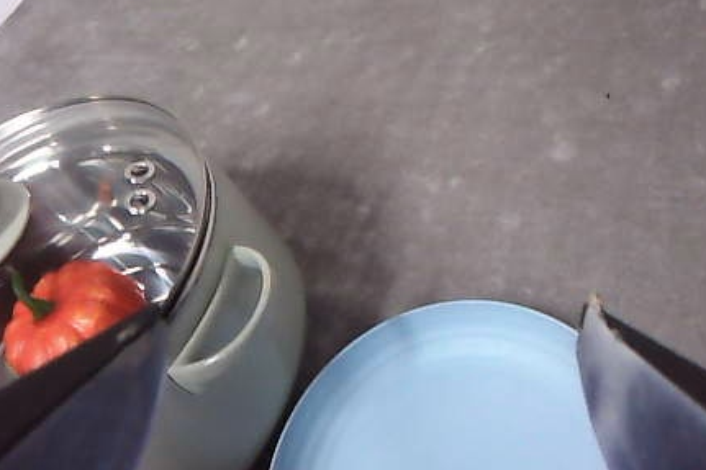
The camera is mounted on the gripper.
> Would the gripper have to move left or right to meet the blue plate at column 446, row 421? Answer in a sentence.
The lateral correction needed for the blue plate at column 446, row 421 is to the right.
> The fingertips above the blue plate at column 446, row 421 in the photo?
Yes.
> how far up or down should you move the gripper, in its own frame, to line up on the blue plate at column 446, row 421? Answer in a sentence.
The TCP, moving up or down in the tool frame to center on the blue plate at column 446, row 421, needs to go 0.196m down.
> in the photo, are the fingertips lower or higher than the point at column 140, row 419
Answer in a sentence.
In the photo, the fingertips appear higher than the point at column 140, row 419.
